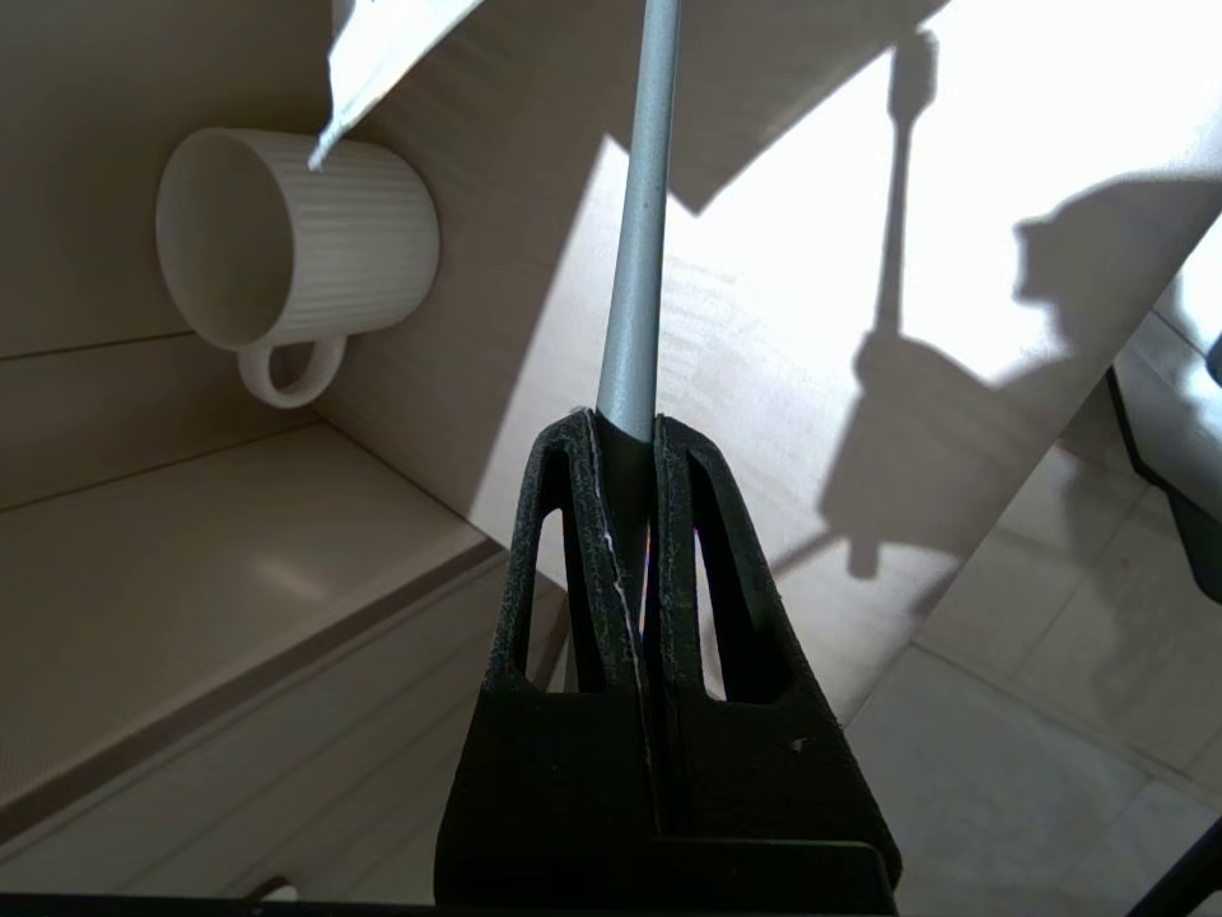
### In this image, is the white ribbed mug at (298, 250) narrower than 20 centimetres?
yes

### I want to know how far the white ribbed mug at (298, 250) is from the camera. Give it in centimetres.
32.1 centimetres

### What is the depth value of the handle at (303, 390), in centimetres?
40.7 centimetres

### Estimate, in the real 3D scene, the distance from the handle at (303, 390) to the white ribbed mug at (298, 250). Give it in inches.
3.9 inches

